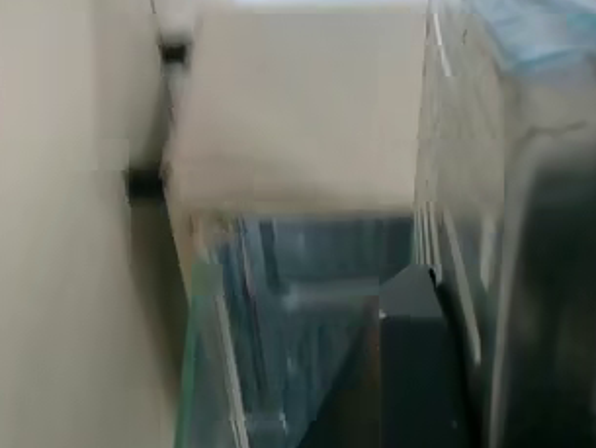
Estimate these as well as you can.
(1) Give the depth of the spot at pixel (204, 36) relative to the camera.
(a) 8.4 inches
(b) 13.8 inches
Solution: (b) 13.8 inches
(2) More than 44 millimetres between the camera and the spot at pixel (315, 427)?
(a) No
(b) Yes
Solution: (b) Yes
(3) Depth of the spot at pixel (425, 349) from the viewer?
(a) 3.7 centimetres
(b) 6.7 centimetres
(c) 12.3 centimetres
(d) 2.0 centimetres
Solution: (b) 6.7 centimetres
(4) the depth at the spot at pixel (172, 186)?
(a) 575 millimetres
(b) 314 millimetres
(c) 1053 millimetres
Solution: (b) 314 millimetres
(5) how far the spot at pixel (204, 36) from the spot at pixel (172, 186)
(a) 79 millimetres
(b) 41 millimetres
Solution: (a) 79 millimetres
